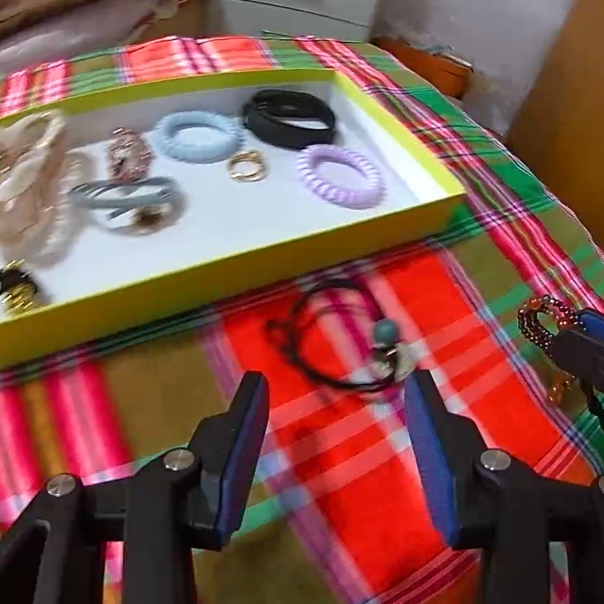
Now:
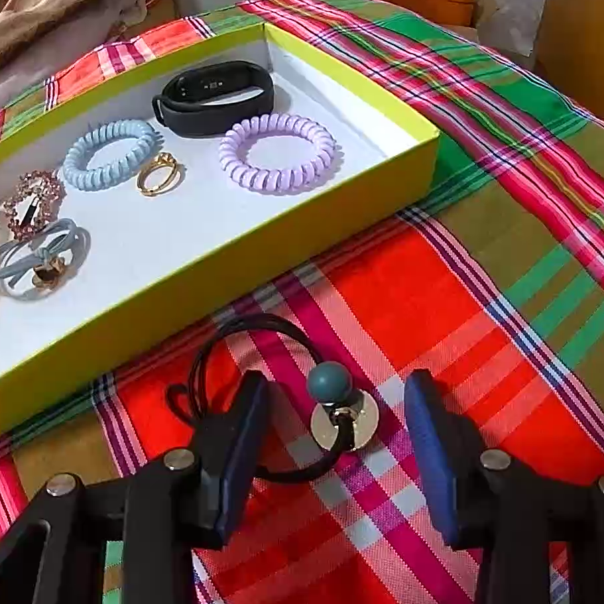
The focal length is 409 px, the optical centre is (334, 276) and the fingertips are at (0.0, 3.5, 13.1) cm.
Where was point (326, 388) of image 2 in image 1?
[385, 335]
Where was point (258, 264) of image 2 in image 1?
[332, 251]
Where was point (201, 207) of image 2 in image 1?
[282, 200]
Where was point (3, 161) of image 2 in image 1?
[94, 109]
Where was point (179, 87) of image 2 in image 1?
[261, 101]
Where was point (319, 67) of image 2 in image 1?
[375, 118]
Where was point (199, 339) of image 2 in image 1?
[287, 292]
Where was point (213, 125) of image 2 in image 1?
[290, 140]
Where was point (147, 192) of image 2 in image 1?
[236, 177]
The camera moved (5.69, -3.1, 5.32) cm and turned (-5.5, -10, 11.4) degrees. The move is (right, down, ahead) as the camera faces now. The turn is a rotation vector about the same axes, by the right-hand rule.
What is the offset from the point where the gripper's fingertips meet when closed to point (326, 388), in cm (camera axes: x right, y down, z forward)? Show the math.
Match in image 1: (385, 335)
Lens distortion: small
Corrected for the turn = (385, 335) rotated by (5.5, 10, -11.4) degrees = (466, 278)
Parallax in x = 466 - 326 = 140 px
Pixels from centre = 466 - 334 = 132 px
Depth = (focal length * move right - pixels from centre * move ahead) / parallax = (409 * 5.69 - 132 * 5.32) / 140 = (2327.21 - 702.24) / 140 = 1624.97 / 140 = 11.6 cm
Right of the camera = (x - centre x) * depth / focal length = (326 - 334) * 11.6 / 409 = -0.2 cm
Down from the camera = (y - centre y) * depth / focal length = (388 - 276) * 11.6 / 409 = 3.2 cm
Offset = (right, down, depth) - fingertips = (-0.2, 3.2, 11.6) - (0.0, 3.5, 13.1) = (-0.2, -0.3, -1.5) cm
Between the fingers? yes
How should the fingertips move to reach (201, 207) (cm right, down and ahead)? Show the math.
Match in image 1: (282, 200)
Lens distortion: small
Corrected for the turn = (282, 200) rotated by (5.5, 10, -11.4) degrees = (335, 165)
Parallax in x = 335 - 201 = 134 px
Pixels from centre = 335 - 334 = 1 px
Depth = (focal length * move right - pixels from centre * move ahead) / parallax = (409 * 5.69 - 1 * 5.32) / 134 = (2327.21 - 5.32) / 134 = 2321.89 / 134 = 17.3 cm
Right of the camera ≈ -5.9 cm
Down from the camera ≈ -3.1 cm
Offset = (right, down, depth) - fingertips = (-5.9, -3.1, 17.3) - (0.0, 3.5, 13.1) = (-5.9, -6.6, 4.2) cm
Between the fingers? no
